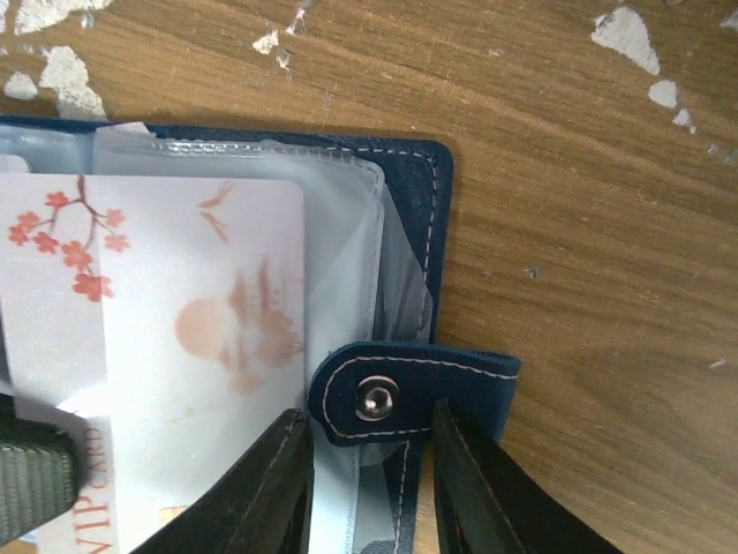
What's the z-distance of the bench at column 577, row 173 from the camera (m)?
around 0.084 m
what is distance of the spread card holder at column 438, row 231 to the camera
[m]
around 0.087 m
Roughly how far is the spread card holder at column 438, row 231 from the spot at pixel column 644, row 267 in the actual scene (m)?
around 0.040 m
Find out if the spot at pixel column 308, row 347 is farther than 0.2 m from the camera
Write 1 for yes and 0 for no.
0
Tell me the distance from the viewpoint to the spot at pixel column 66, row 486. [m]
around 0.087 m
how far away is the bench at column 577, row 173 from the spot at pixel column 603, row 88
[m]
around 0.015 m
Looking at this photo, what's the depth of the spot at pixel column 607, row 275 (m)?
around 0.087 m
